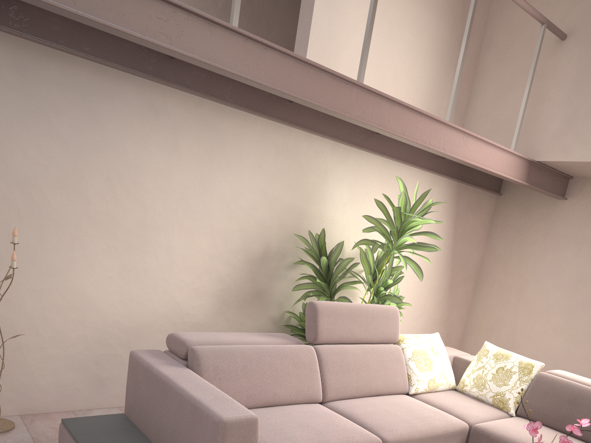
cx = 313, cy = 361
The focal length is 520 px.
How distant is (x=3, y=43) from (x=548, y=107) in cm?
393

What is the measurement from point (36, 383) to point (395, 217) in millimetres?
2607

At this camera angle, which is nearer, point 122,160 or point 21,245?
point 21,245

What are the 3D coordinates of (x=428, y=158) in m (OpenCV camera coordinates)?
(1.02, -1.79, 4.62)

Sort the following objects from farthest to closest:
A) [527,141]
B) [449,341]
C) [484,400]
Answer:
1. [449,341]
2. [527,141]
3. [484,400]

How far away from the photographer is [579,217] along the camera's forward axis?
4.82 metres

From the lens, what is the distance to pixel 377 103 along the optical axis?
127 inches

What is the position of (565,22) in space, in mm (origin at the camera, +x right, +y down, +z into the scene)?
(2030, -2720, 4203)

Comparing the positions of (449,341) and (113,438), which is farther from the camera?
(449,341)

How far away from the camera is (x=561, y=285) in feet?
16.3

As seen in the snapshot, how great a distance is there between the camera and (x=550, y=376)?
3532mm

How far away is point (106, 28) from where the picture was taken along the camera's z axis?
222 cm

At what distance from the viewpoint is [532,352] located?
5195mm

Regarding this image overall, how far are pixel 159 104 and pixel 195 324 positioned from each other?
4.58 ft

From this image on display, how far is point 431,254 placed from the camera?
16.6 feet

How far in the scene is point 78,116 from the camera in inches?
113

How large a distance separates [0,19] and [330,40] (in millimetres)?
2184

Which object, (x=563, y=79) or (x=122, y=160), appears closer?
(x=122, y=160)

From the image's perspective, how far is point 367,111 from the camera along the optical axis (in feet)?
10.5

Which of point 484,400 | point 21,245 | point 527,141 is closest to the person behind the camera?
point 21,245

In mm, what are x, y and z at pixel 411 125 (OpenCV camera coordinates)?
(647, -1557, 3454)

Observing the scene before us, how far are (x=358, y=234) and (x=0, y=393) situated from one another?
286 cm

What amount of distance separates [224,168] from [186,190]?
1.02 ft
